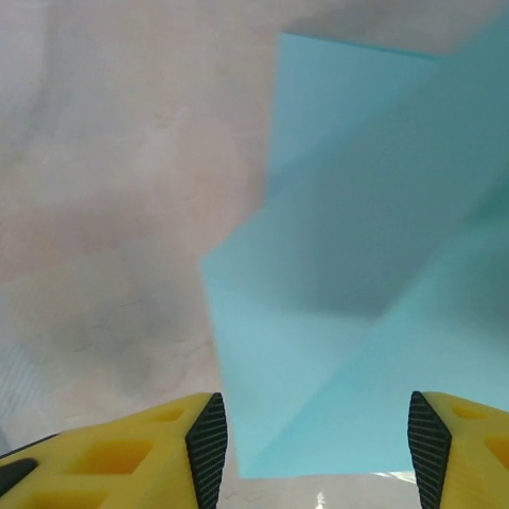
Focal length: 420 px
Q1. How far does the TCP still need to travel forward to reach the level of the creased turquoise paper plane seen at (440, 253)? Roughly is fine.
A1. The creased turquoise paper plane seen at (440, 253) is 3 centimetres ahead.

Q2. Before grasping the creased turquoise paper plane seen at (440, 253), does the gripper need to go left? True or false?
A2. false

